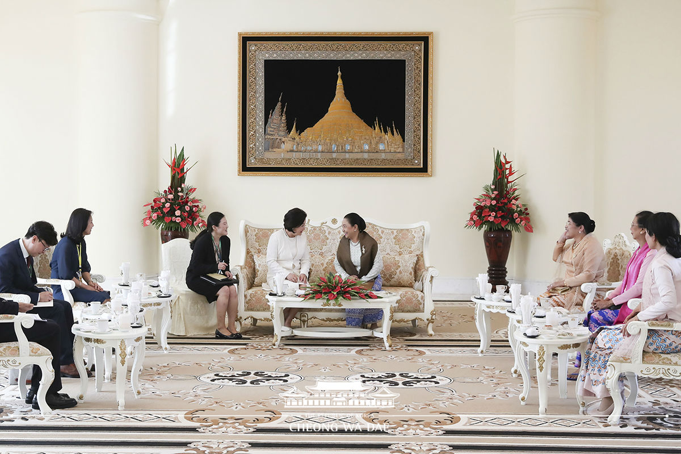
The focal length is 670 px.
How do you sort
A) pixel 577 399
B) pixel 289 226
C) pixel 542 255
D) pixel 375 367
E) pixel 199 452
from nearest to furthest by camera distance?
1. pixel 199 452
2. pixel 577 399
3. pixel 375 367
4. pixel 289 226
5. pixel 542 255

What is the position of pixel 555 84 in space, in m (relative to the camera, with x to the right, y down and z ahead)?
(3.03, -2.01, 9.52)

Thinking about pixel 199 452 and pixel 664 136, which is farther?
pixel 664 136

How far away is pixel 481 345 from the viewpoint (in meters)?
6.41

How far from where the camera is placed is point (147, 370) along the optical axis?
18.8ft

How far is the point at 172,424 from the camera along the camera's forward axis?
4.30 m

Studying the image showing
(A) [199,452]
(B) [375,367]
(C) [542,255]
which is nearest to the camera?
(A) [199,452]

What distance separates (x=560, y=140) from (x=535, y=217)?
1.15 m

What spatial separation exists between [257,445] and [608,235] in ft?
24.4

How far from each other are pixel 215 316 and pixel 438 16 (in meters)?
5.58

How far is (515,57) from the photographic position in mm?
9945

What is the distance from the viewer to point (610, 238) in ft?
31.9

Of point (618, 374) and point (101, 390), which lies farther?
point (101, 390)

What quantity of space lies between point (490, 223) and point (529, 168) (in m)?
1.05

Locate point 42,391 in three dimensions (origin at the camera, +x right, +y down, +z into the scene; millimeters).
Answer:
(-1962, 1081, 4445)

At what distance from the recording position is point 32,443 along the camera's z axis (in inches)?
155

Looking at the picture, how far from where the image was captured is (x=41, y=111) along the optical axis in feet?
33.0

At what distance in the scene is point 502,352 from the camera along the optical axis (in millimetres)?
6512

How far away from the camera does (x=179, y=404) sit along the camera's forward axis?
4719mm

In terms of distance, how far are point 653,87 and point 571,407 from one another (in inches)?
261

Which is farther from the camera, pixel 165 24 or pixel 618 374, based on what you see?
pixel 165 24

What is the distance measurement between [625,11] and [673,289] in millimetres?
6675

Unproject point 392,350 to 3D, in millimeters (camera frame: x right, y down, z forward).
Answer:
(511, 1205, 6570)
